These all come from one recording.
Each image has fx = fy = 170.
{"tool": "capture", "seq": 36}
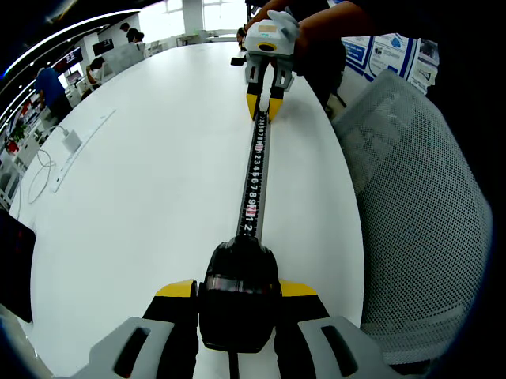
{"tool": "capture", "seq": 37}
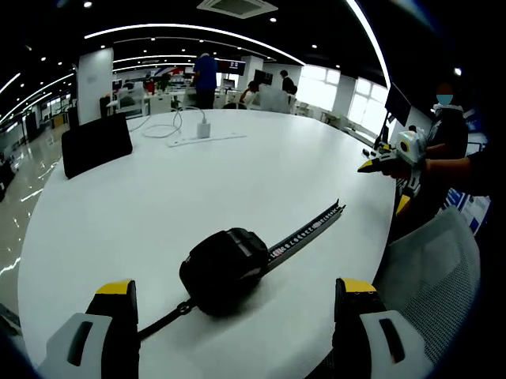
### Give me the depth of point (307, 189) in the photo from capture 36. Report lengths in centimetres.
Roughly 21.3 cm

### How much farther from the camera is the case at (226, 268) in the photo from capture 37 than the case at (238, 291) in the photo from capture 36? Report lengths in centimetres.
4.3 cm

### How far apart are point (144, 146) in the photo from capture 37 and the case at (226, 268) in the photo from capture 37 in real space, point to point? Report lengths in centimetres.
Roughly 49.7 cm

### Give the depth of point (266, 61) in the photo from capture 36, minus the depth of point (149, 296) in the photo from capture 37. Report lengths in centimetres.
7.4 cm

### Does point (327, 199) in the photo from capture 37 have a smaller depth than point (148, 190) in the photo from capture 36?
No

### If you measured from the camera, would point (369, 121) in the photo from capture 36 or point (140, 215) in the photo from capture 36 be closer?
Point (140, 215) in the photo from capture 36

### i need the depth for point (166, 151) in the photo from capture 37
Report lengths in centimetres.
Roughly 42.9 cm

